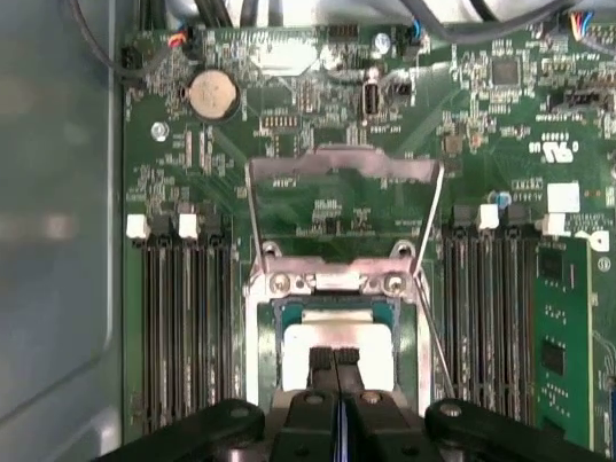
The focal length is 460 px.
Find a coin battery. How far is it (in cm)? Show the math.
Location: (211, 93)
Edges: (190, 79), (236, 109)
Apparent span = sqrt((236 - 190)^2 + (109 - 79)^2) = 55 px
Physical span ≈ 2.3 cm
Depth = focal length * physical span / apparent span = 460 * 2.3 / 55 = 19.2 cm
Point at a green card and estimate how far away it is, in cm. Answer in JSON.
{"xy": [564, 336], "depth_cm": 16.2}
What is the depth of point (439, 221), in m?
0.185
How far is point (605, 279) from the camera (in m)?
0.185
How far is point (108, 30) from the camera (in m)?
0.186
